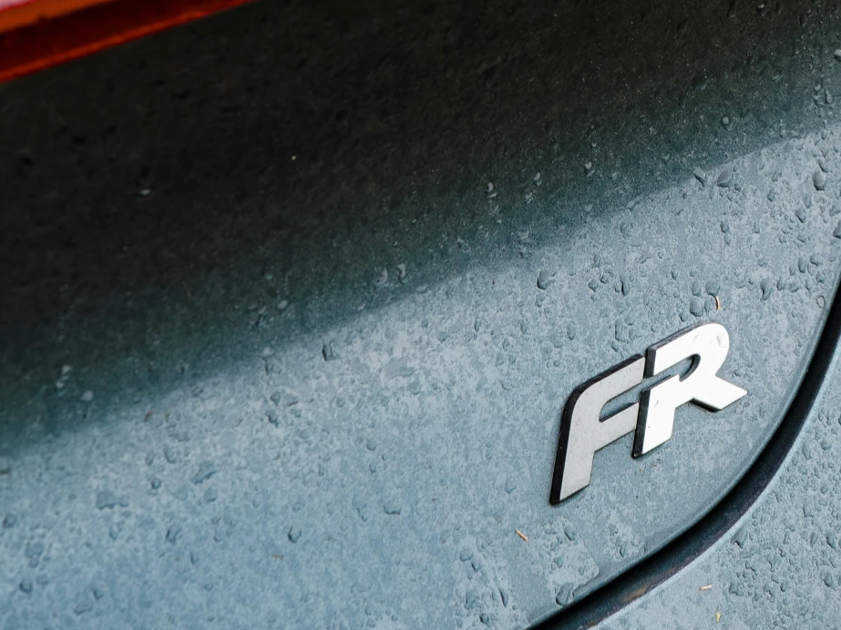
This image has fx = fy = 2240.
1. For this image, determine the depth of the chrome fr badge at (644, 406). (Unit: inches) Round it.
28 inches
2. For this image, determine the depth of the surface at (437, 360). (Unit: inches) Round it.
27 inches
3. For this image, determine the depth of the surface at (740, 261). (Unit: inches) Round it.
29 inches
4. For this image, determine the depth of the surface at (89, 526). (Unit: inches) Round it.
25 inches
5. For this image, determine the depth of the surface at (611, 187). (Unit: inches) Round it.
29 inches
